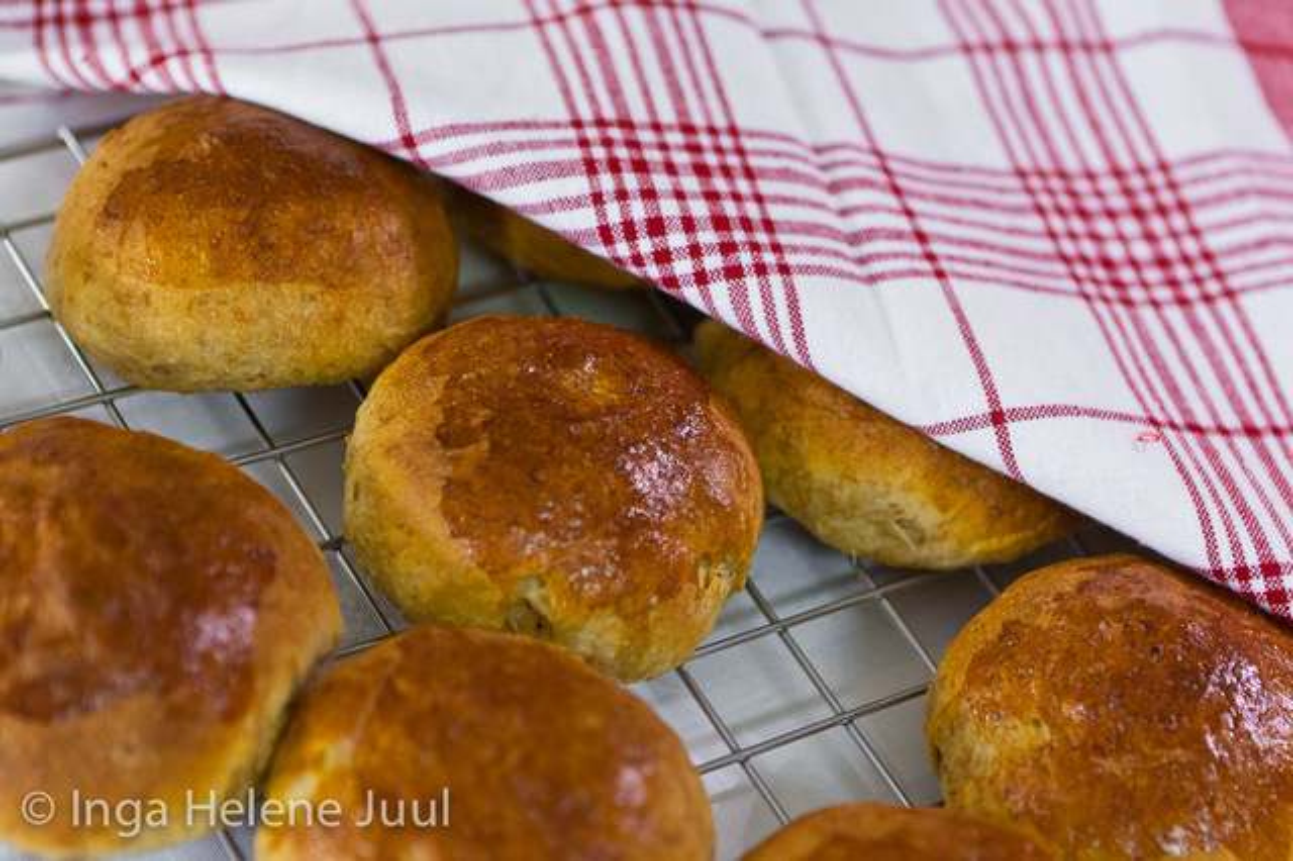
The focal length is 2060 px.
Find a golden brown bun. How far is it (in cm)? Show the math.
Position in the image: (556, 488)
Endpoints: (354, 431), (750, 552)
Size in pixels = √((750 − 354)² + (552 − 431)²) = 414 px
Physical size ≈ 8.3 cm
Depth = focal length × physical size ÷ size in pixels = 2060 × 8.3 ÷ 414 = 41.3 cm
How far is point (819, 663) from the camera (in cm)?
46.0
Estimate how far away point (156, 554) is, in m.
0.365
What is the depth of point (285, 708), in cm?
37.2
